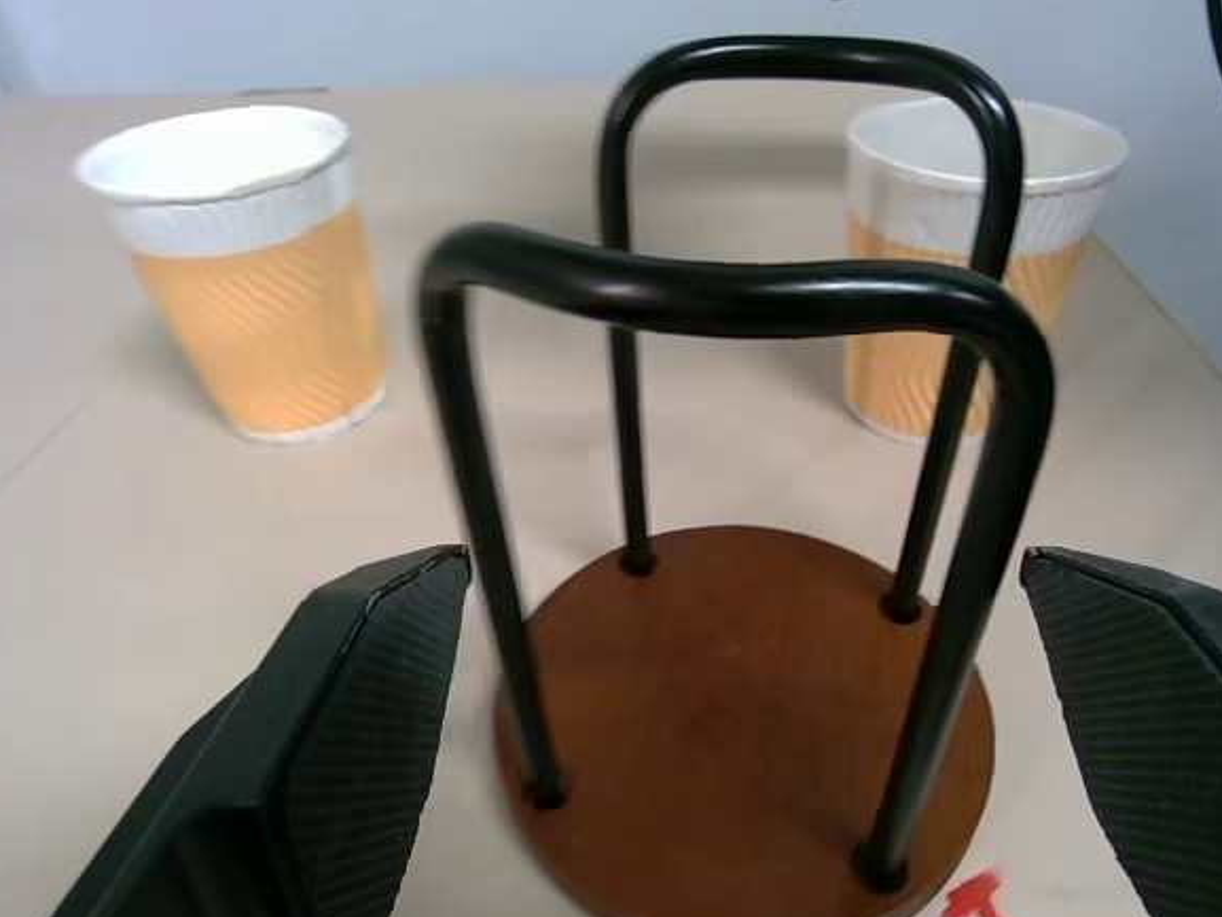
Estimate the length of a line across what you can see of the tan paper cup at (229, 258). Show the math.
True size ≈ 10.3 cm
Edges: (205, 112), (259, 438)
Size in the image = √((259 − 205)² + (438 − 112)²) = 330 px
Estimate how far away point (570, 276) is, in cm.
7.8
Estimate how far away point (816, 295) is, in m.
0.075
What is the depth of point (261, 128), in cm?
26.1
